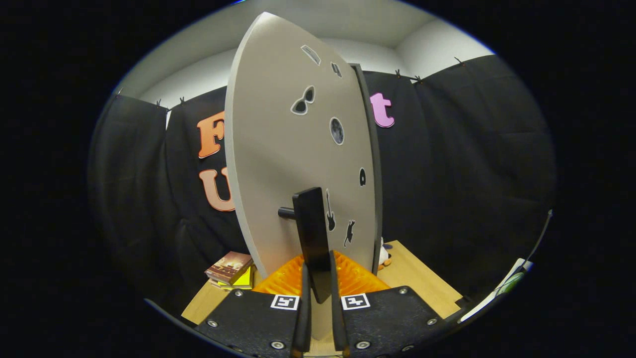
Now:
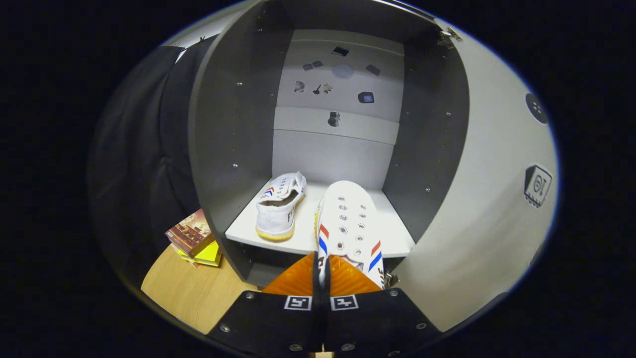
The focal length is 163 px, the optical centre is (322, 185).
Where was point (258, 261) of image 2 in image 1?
hidden
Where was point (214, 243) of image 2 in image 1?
[247, 272]
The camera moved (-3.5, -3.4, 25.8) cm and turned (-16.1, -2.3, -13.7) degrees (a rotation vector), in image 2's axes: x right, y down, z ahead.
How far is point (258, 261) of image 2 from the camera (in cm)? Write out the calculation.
Same point in image 1: hidden, so can't triangulate
Depth by eye: about 36.7 cm
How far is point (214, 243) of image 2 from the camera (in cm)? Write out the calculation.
Same point in image 1: (247, 272)
Lens distortion: too large to triangulate
Depth by eye: about 43.6 cm
